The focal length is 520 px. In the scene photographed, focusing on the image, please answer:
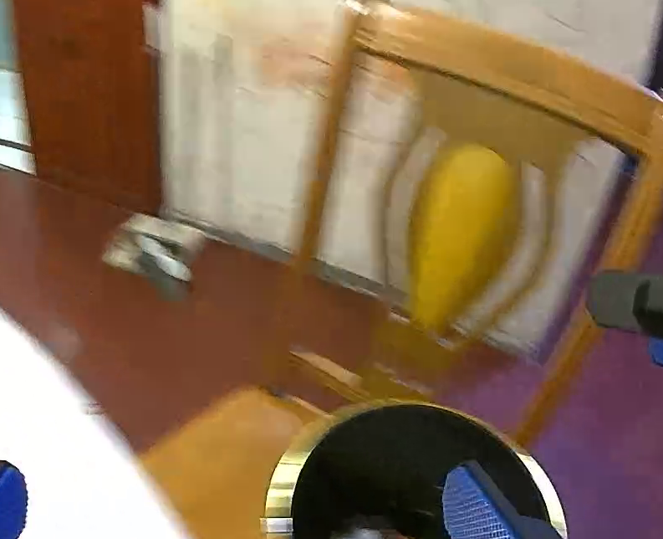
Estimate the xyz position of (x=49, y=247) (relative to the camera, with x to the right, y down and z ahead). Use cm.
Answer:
(-98.5, -9.5, 162.7)

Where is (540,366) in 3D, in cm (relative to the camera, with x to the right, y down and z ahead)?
(67.3, 28.6, 152.3)

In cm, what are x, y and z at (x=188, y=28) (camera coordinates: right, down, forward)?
(-40.0, -74.2, 140.1)

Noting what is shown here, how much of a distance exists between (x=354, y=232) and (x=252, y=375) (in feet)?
1.778

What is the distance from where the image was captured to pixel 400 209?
61.2cm

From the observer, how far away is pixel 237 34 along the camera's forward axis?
136.1 cm

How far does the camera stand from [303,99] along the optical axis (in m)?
1.403

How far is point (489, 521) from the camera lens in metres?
0.090

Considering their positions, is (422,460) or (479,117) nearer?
(422,460)

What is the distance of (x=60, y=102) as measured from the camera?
1.726 metres

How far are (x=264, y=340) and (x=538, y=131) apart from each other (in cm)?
107.0

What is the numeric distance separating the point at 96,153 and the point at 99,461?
1.823 meters

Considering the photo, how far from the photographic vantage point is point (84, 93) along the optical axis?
65.52 inches

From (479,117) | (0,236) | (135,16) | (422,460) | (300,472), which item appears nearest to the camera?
(300,472)

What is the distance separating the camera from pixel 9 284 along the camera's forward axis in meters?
1.443

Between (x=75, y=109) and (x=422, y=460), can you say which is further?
(x=75, y=109)

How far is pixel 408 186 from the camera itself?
1.965 feet

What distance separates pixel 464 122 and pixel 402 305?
0.789ft

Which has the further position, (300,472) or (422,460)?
(422,460)

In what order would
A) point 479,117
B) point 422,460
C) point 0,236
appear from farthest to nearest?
point 0,236, point 479,117, point 422,460

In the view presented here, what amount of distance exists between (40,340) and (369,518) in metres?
1.162

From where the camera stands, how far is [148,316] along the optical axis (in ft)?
4.688

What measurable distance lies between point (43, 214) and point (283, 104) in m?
1.090
